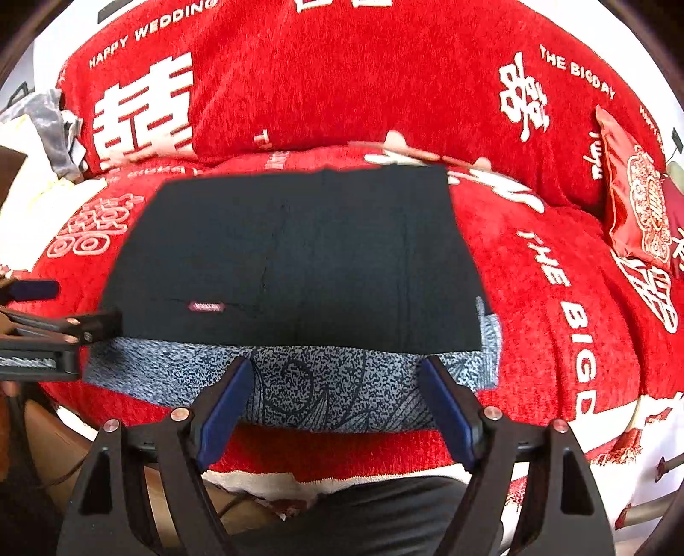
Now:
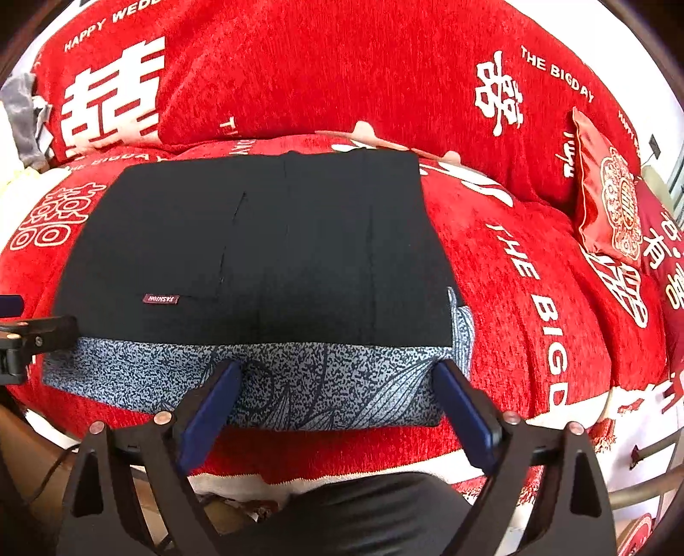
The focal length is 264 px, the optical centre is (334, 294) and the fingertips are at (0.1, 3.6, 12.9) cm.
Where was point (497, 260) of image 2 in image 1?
[527, 267]
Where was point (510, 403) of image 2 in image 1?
[537, 411]
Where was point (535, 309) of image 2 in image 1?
[565, 317]
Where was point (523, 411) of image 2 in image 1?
[549, 418]
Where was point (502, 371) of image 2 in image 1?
[530, 378]
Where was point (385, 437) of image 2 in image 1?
[415, 440]
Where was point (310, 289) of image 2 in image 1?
[348, 297]
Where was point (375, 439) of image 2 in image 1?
[405, 441]
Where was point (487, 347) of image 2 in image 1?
[516, 354]
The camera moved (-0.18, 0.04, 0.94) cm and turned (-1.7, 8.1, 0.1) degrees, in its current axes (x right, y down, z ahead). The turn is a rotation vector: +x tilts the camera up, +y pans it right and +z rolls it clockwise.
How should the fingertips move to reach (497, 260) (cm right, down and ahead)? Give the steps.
In image 1: (527, 267)
Lens distortion: too large to triangulate
Depth by eye ≈ 25.6 cm
Right of the camera ≈ 18.4 cm
Down from the camera ≈ -3.8 cm
Offset = (right, down, depth) - fingertips = (18.4, -3.8, 25.6) - (0.1, 3.6, 12.9) = (18.3, -7.4, 12.7) cm
Between the fingers? no
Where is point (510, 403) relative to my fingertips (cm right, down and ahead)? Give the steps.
In image 1: (537, 411)
Lens distortion: too large to triangulate
Depth by eye ≈ 17.0 cm
Right of the camera ≈ 14.6 cm
Down from the camera ≈ 9.1 cm
Offset = (right, down, depth) - fingertips = (14.6, 9.1, 17.0) - (0.1, 3.6, 12.9) = (14.5, 5.5, 4.1) cm
Between the fingers? no
